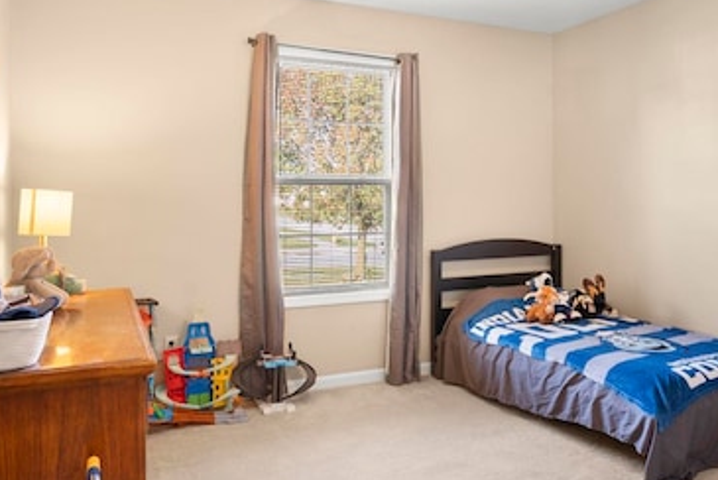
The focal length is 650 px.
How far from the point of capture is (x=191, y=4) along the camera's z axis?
4.12m

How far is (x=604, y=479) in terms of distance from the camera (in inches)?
118

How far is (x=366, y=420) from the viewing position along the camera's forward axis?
12.9 ft

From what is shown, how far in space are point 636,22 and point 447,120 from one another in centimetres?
150

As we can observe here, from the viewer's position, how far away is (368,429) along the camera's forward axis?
12.4 ft

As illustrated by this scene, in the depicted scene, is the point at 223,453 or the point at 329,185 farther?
the point at 329,185

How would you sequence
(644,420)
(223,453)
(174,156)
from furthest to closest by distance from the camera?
(174,156) > (223,453) > (644,420)

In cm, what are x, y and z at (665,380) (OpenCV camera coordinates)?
(144, 66, 295)

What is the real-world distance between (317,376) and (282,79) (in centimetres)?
204

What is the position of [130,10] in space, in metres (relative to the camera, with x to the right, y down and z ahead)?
(-1.34, -1.38, 4.00)

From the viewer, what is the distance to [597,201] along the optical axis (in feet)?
15.5

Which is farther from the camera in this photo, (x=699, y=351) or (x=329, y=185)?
(x=329, y=185)

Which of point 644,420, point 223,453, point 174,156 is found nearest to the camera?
point 644,420

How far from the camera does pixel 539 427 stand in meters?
3.69

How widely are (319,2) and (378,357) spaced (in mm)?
2506

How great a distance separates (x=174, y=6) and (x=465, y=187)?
234 cm

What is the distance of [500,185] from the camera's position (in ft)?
16.4

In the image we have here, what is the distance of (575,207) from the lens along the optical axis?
4941 millimetres

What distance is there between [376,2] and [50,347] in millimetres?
3224

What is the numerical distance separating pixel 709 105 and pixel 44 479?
378 cm

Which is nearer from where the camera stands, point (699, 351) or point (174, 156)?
point (699, 351)

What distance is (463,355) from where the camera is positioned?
444 cm

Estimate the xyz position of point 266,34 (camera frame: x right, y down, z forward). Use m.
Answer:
(-0.58, -1.33, 4.23)
